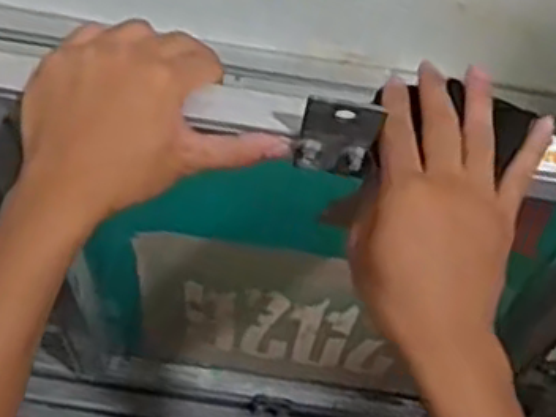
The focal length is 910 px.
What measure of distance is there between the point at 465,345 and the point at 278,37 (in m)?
0.370

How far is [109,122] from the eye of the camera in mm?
489

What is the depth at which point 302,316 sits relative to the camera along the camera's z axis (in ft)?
2.959

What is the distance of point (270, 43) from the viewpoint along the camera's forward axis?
2.517 feet

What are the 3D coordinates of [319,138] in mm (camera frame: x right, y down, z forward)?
(24, -41, 523)

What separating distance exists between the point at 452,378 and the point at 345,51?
36.8 centimetres

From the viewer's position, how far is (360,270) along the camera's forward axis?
0.495m

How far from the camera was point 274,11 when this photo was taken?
2.429 feet

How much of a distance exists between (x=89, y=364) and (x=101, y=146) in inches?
25.96

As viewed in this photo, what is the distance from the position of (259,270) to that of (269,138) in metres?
0.281

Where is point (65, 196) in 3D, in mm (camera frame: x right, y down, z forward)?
(-115, -7, 493)

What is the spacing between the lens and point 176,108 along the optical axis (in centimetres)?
50.6

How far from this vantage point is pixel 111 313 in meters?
1.046

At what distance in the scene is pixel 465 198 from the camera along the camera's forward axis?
49.3cm

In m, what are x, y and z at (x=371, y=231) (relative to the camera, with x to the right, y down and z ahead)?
(0.051, 0.012, 0.494)

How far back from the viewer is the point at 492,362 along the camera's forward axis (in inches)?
18.76
